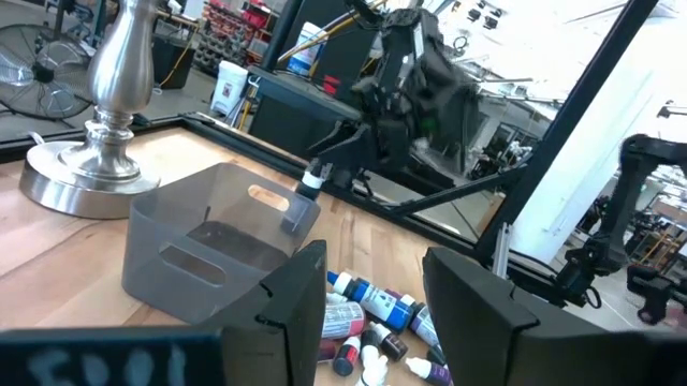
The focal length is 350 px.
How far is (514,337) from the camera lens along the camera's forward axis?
2.37 inches

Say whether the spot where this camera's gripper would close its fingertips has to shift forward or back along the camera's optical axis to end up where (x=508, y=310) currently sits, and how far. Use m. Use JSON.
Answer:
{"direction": "back", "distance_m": 0.044}

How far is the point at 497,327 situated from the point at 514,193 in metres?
0.686

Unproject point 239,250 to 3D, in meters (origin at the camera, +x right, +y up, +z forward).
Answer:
(-0.134, -0.068, 0.437)

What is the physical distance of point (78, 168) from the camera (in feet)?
1.243

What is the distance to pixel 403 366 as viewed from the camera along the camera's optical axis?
0.365 metres

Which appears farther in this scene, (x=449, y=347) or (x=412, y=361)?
(x=412, y=361)

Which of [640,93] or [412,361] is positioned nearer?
[412,361]

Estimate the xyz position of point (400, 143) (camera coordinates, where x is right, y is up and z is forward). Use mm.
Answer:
(70, 69, 450)

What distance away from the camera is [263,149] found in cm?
80.1

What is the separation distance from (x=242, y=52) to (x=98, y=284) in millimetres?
4092

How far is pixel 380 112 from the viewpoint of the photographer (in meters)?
0.464

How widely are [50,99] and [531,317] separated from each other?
2.719 meters

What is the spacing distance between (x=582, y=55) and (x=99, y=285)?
14.324 ft

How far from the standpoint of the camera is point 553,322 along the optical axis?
61 mm

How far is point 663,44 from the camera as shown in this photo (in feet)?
9.354

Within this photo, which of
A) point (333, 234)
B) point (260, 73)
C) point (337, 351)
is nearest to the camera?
point (337, 351)

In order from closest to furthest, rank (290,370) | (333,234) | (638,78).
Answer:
(290,370) → (333,234) → (638,78)

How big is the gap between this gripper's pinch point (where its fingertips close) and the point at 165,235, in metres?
0.217

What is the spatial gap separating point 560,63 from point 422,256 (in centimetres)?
383.8

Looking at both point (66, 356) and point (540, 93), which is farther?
point (540, 93)

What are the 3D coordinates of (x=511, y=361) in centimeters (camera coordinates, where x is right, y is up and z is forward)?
(2.9, -3.0, 6.1)

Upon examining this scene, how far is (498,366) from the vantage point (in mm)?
66

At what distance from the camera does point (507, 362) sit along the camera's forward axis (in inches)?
2.47

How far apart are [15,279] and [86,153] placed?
0.520 feet

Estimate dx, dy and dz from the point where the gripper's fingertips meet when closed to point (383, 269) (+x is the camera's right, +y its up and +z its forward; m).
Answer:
(0.048, -0.097, 0.438)

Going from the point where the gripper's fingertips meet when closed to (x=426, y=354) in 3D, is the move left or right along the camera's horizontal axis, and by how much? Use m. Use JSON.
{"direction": "right", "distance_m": 0.083}
